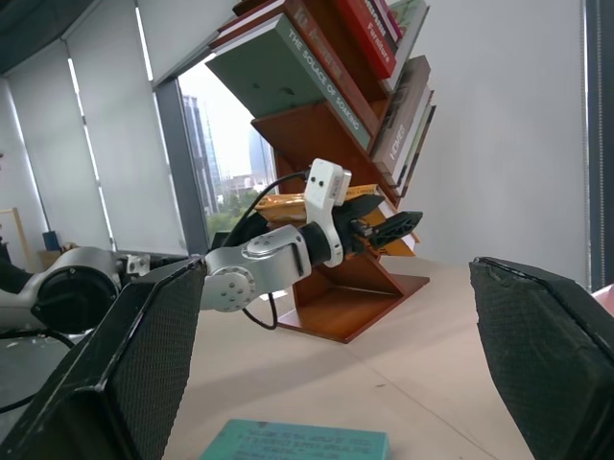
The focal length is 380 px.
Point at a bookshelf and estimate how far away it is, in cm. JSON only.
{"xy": [312, 128], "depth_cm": 53.0}
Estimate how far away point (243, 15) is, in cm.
49.1
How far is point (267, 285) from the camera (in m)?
0.374
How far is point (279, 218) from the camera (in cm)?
52.3
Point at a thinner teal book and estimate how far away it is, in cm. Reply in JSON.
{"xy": [246, 440], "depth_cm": 31.9}
